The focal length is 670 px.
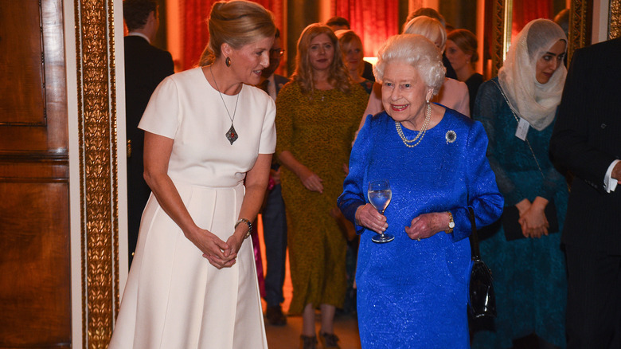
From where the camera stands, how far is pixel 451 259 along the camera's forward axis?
257cm

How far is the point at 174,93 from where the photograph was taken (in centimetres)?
255

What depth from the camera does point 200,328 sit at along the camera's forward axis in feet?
8.59

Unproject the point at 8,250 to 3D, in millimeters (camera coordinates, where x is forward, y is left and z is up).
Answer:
(3717, 1680, -423)

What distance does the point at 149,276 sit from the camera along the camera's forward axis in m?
2.58

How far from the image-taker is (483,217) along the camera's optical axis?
8.38ft

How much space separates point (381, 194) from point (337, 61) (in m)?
2.07

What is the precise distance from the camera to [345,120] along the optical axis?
4227mm

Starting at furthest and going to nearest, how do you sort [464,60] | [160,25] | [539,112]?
[160,25] > [464,60] > [539,112]

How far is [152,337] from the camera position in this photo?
2572 millimetres

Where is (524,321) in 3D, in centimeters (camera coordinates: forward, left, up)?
(371, -119, -82)

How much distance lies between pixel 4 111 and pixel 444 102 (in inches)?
96.7

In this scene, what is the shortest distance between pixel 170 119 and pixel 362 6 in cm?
521

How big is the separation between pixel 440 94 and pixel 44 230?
2362 millimetres

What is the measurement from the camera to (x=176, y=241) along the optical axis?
2605mm

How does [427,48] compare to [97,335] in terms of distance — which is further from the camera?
[97,335]

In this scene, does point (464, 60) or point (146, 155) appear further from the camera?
point (464, 60)

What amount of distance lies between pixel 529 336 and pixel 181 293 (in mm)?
2747

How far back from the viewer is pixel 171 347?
2561 millimetres

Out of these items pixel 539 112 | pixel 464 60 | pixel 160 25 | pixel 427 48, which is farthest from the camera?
pixel 160 25

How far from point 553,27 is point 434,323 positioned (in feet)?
6.23

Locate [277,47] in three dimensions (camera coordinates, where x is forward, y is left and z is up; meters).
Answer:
(4.84, 0.24, 0.92)
